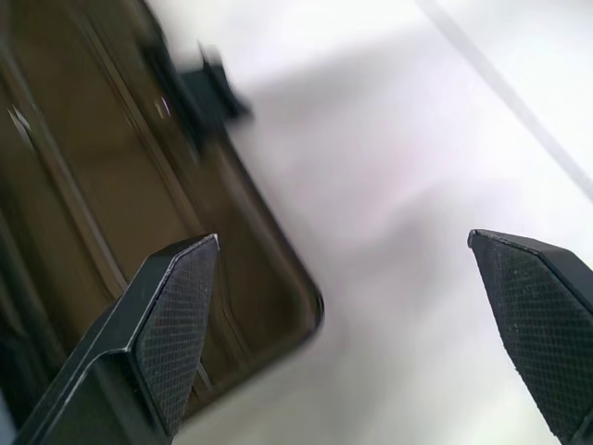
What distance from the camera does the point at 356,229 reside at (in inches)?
5.72

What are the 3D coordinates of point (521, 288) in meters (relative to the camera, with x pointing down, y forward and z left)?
(0.014, 0.079, -0.050)

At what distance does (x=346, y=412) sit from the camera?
0.394 ft

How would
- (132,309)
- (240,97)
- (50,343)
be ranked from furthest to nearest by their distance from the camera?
(240,97) > (50,343) > (132,309)

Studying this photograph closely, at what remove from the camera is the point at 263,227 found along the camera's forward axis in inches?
5.39

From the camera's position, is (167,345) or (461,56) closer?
(167,345)

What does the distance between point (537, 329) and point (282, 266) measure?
0.08 meters

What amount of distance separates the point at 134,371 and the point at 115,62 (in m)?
0.13

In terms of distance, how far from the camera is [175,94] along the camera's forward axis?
0.15 m

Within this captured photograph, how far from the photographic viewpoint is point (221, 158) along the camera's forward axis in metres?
0.14

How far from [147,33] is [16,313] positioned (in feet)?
0.39

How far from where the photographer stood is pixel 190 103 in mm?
146

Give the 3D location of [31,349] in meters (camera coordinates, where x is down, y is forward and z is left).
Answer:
(0.037, 0.105, 0.076)

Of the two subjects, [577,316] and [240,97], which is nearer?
[577,316]

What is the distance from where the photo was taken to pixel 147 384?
6.1 cm

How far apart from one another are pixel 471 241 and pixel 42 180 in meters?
0.14

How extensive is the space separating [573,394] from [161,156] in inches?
5.32

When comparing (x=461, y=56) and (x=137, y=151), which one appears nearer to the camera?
(x=137, y=151)

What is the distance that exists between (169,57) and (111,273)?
0.300ft

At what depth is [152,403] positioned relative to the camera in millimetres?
62

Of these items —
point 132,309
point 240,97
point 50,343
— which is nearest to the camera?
point 132,309

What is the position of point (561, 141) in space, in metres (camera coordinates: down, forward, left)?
(-0.043, 0.191, -0.143)

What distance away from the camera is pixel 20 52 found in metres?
0.14
